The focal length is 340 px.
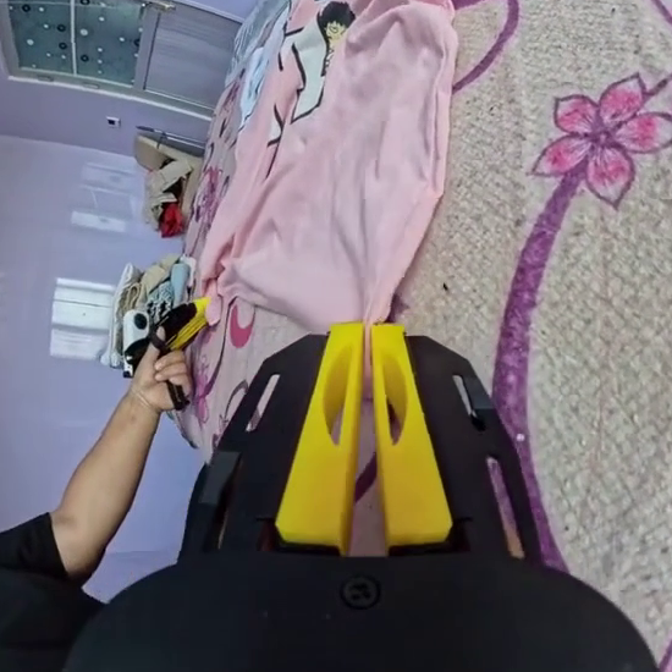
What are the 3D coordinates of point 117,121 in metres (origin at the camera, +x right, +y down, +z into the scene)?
(-1.713, -1.607, 2.045)

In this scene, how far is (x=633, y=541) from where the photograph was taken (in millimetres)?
73

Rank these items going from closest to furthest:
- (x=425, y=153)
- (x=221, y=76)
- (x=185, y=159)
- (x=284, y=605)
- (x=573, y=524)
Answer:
(x=284, y=605), (x=573, y=524), (x=425, y=153), (x=221, y=76), (x=185, y=159)

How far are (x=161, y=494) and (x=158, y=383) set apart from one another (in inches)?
116.27

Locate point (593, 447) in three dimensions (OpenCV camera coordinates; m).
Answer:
(0.087, 0.039, 0.093)

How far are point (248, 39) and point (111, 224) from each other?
94.01 inches

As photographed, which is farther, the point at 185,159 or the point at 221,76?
the point at 185,159

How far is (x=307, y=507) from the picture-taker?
6.5 cm

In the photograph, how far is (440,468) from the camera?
0.071 m

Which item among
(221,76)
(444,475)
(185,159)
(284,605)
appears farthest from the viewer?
(185,159)

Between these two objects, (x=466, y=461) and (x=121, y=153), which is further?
(x=121, y=153)

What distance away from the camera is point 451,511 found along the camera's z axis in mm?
62

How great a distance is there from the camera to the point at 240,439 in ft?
0.264

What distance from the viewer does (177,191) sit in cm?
250.6

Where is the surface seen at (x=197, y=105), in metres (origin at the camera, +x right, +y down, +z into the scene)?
(-1.009, -1.592, 1.998)

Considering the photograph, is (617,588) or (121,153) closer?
(617,588)

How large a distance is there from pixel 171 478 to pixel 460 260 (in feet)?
11.005

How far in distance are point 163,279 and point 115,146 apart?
2.598 m

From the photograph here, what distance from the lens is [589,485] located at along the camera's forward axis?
0.301 ft

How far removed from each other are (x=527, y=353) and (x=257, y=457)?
0.105 meters

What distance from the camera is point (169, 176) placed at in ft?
7.894

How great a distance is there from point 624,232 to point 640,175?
22mm

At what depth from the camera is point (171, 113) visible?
2002mm
